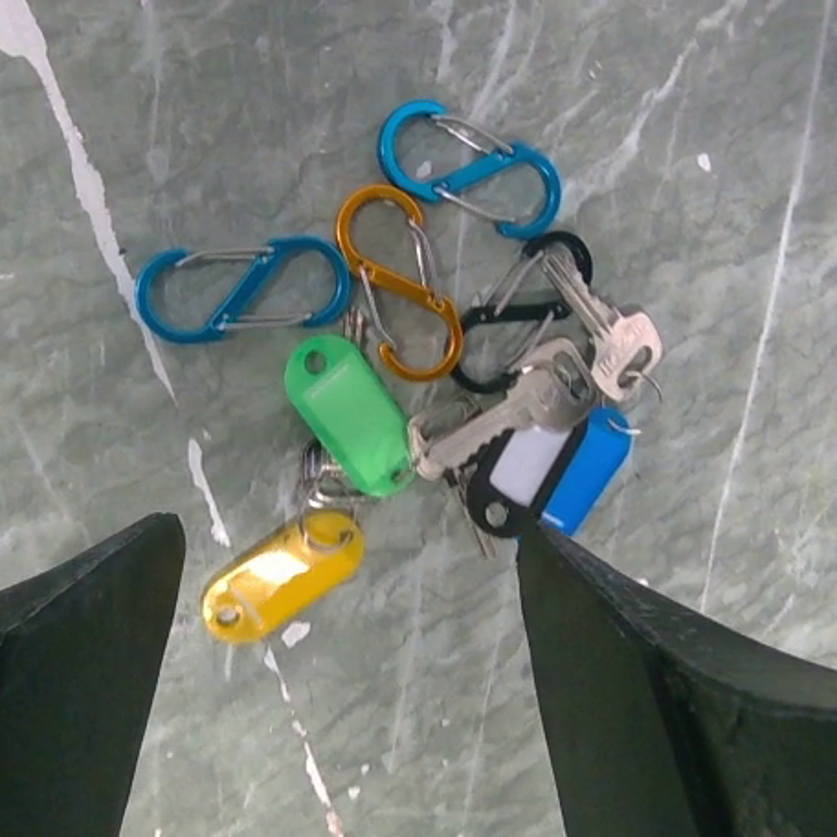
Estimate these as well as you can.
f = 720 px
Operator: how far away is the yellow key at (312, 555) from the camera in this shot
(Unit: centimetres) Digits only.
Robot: 19.6
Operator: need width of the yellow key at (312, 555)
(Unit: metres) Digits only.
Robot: 0.022
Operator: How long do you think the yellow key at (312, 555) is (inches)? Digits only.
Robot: 1.9
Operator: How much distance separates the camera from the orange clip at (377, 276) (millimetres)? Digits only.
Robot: 181
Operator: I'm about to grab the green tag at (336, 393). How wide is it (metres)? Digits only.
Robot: 0.022
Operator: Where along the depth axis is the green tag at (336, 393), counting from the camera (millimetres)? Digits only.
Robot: 186
